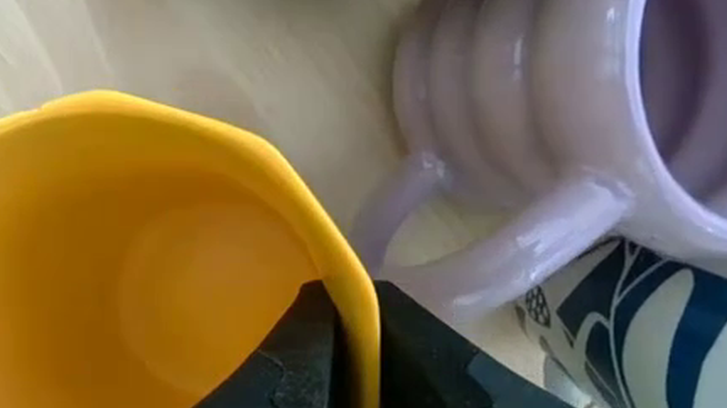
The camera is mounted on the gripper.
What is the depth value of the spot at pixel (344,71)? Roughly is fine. 195 mm
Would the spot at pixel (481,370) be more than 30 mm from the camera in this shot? yes
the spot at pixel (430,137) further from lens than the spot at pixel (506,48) yes
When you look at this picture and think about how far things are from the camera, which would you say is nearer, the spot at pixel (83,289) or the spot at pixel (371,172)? the spot at pixel (83,289)
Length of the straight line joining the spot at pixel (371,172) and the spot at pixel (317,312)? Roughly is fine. 119 mm
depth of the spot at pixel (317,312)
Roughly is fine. 89 mm
